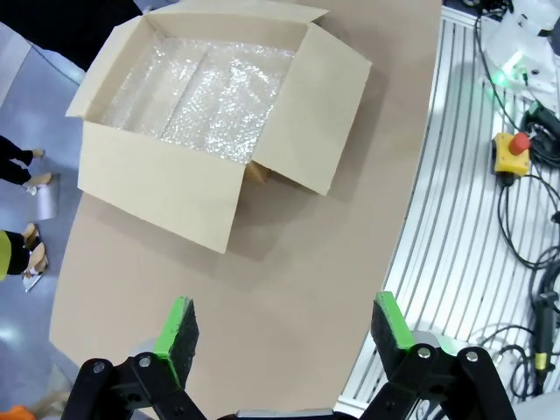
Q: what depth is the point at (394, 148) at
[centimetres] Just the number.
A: 47.7
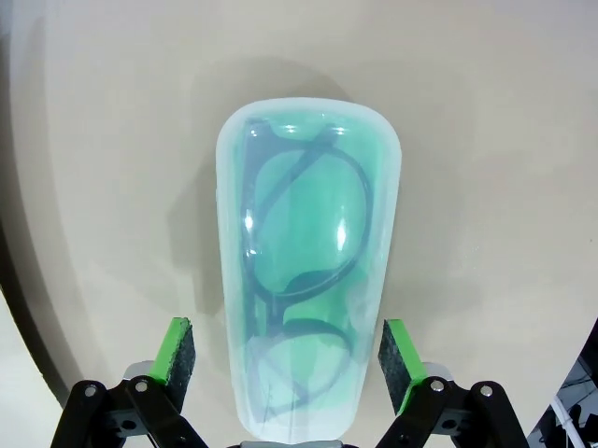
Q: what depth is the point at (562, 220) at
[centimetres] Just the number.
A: 12.8
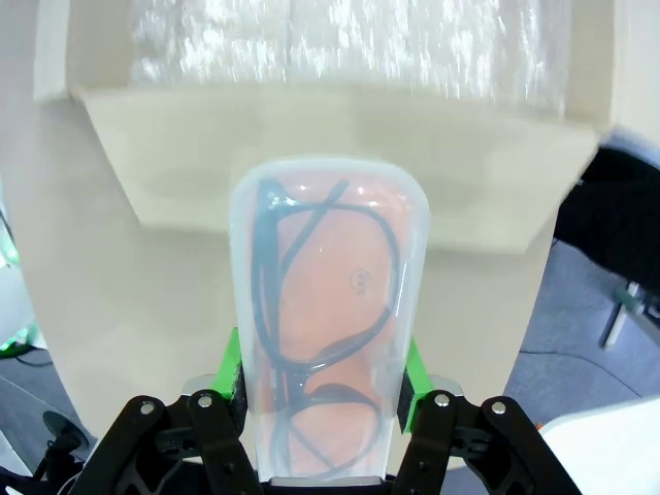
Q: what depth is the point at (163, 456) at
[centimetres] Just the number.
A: 8.9
